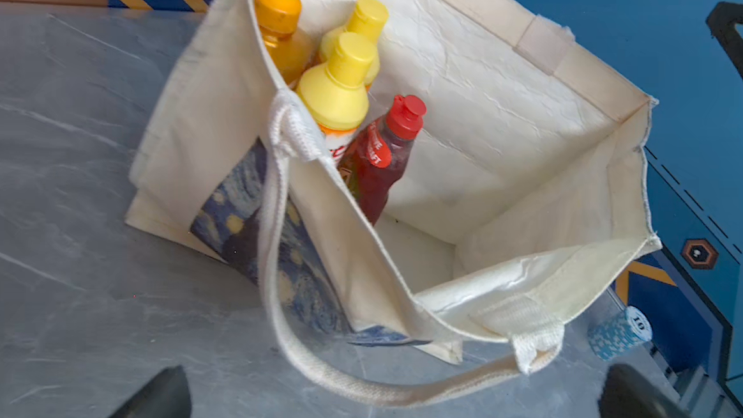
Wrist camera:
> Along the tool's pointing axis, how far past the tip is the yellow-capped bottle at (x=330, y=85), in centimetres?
About 23.5 centimetres.
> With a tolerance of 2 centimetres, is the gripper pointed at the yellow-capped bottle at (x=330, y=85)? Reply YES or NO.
NO.
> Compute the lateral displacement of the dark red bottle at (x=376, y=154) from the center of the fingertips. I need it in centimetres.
Left by 2.0 centimetres.
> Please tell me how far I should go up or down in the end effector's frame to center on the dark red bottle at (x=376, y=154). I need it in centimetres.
Down by 8.3 centimetres.
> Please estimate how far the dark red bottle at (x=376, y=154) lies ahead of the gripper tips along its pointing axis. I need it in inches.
About 10.3 inches.
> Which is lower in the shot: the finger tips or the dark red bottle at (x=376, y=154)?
The finger tips.
